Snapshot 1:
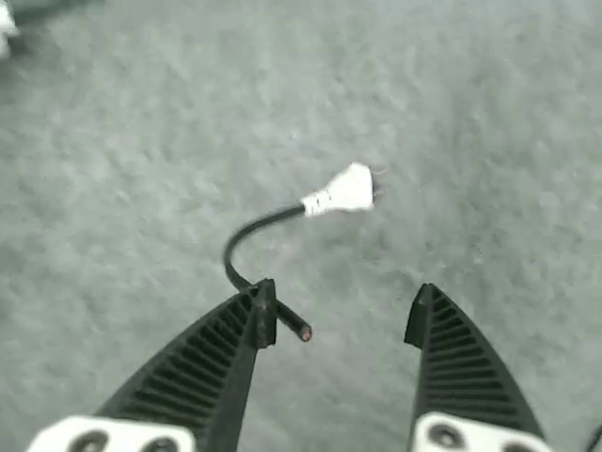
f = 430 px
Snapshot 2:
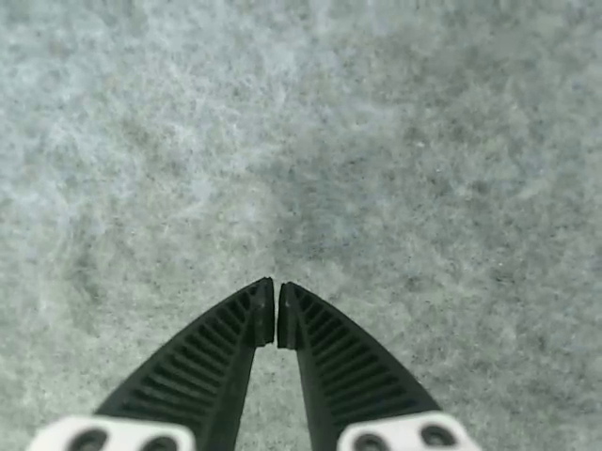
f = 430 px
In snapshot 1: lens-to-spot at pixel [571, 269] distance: 27.7 cm
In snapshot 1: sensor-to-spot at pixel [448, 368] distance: 9.3 cm
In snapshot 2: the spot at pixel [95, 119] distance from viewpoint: 13.1 cm
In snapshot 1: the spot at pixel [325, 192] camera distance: 23.8 cm
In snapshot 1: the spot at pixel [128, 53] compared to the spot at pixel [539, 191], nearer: the spot at pixel [128, 53]
